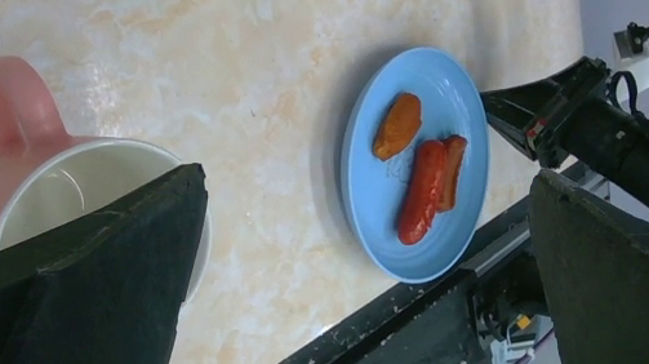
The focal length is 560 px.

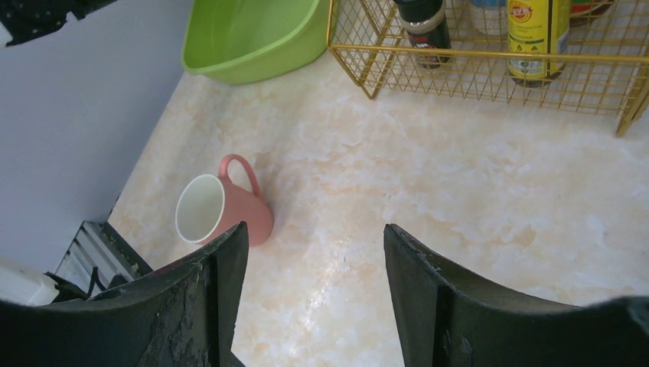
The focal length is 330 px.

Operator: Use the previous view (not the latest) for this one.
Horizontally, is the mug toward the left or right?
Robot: left
